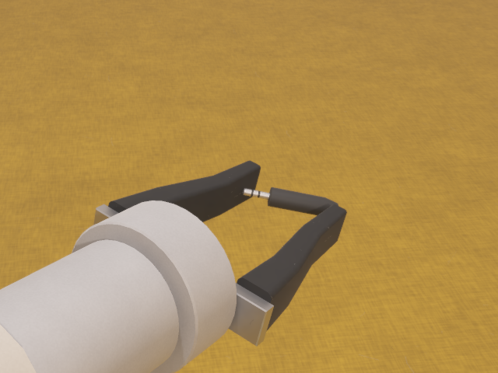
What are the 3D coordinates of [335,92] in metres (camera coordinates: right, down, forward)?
(0.125, -0.135, 1.130)

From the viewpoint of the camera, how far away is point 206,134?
3.232ft

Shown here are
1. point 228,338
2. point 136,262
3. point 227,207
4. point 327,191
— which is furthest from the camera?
point 327,191

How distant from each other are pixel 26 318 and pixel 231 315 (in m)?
0.090

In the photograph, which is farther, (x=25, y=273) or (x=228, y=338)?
(x=25, y=273)

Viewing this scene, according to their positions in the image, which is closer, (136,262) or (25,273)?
(136,262)

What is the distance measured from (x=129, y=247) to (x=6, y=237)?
19.99 inches

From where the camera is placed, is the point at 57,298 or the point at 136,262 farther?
the point at 136,262

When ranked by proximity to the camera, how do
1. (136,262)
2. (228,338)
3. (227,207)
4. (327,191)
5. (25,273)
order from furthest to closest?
(327,191)
(25,273)
(228,338)
(227,207)
(136,262)

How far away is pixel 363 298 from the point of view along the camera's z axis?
689 mm

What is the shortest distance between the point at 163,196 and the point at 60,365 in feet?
0.410

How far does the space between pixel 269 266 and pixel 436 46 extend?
3.614ft

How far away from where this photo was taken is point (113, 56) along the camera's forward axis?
1238 mm

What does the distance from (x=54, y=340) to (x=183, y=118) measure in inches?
31.43

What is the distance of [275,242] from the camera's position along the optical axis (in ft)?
2.514

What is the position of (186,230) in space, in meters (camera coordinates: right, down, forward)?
(-0.024, 0.017, 0.296)

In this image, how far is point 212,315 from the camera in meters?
0.293

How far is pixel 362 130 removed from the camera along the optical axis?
3.330 ft

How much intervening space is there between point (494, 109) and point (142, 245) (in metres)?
0.899

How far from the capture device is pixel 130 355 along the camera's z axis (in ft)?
0.869

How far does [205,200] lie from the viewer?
37.2 cm

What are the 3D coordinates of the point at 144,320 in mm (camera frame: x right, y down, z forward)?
(-36, 46, 271)

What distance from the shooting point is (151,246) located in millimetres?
286
